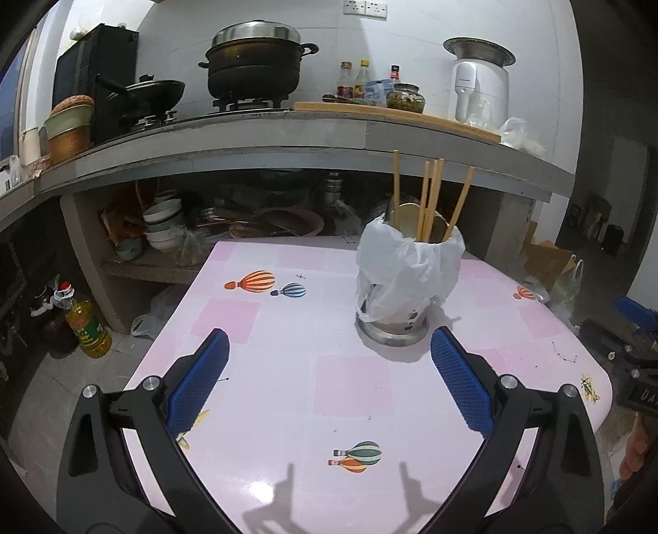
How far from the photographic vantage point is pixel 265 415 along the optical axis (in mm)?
243

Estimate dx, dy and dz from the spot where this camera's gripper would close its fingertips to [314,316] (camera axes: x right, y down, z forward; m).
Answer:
(-0.025, 0.054, 0.265)

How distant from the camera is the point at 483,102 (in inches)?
18.94

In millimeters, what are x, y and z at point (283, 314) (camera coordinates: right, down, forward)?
(-76, 85, 396)

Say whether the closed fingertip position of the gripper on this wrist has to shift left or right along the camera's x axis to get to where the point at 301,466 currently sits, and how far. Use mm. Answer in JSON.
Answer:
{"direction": "left", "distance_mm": 30}

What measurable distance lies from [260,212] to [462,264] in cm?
62.1

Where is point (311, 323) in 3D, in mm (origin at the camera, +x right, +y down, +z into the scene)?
(-31, 96, 383)

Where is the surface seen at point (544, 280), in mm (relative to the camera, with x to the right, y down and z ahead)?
(1019, 94, 885)

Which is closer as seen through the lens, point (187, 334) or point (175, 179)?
point (187, 334)

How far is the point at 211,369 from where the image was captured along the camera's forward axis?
91 millimetres

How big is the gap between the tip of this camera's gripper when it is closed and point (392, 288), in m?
0.153

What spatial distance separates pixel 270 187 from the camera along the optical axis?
86.4 cm

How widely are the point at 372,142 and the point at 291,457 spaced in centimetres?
49.0

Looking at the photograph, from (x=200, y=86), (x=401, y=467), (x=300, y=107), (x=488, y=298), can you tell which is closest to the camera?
(x=401, y=467)

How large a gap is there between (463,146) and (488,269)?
0.309m

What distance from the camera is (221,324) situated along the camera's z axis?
0.362 m

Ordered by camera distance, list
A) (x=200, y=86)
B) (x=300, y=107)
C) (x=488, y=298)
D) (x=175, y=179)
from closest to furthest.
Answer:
(x=300, y=107), (x=488, y=298), (x=200, y=86), (x=175, y=179)

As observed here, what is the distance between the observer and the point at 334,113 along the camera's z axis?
0.397 metres

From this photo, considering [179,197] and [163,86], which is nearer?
[163,86]

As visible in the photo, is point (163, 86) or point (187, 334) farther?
point (163, 86)

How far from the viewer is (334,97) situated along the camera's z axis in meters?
0.438

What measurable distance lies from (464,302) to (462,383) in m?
0.417

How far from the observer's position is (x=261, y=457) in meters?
0.196

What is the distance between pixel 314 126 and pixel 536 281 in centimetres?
86.1

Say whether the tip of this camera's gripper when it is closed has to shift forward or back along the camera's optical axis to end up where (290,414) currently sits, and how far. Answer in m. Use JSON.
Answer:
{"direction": "forward", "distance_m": 0.118}

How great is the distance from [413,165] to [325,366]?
0.400m

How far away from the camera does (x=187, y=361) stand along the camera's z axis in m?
0.080
